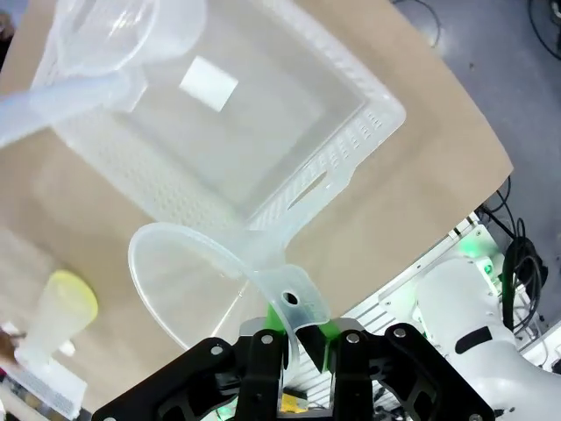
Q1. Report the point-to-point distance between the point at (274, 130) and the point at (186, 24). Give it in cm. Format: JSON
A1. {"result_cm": 14.2}

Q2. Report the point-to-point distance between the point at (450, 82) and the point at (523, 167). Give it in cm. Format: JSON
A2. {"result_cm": 115.5}

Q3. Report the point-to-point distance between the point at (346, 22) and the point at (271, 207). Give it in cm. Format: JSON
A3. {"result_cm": 20.3}

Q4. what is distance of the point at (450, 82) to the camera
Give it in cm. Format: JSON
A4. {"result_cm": 26.6}

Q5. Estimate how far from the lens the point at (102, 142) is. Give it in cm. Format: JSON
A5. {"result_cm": 29.8}

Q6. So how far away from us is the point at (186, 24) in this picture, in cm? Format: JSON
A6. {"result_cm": 26.4}

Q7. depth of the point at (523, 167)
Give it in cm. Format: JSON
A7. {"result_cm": 105.2}

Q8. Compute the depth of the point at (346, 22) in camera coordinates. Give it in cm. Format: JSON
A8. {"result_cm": 25.2}

